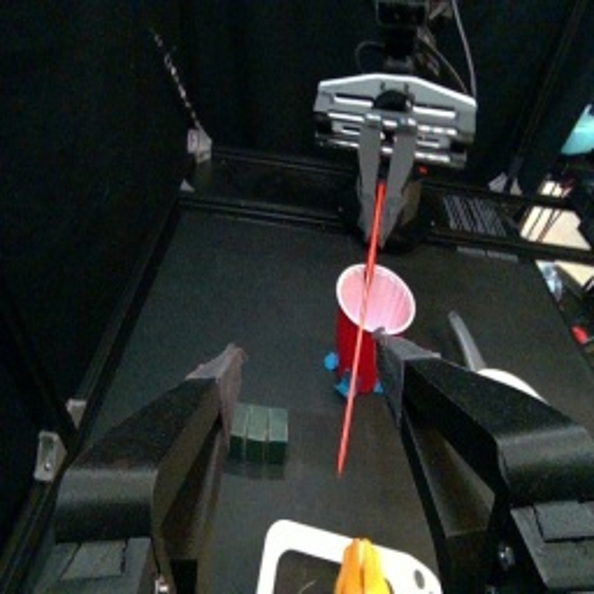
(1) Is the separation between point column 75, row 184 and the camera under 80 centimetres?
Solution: yes
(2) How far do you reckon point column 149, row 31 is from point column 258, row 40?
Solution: 23.7 centimetres
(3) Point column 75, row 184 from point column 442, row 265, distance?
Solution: 60.0 centimetres
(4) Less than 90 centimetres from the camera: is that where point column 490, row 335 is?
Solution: yes
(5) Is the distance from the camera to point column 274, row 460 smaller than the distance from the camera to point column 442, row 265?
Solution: yes
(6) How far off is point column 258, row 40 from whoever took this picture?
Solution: 70.4 centimetres
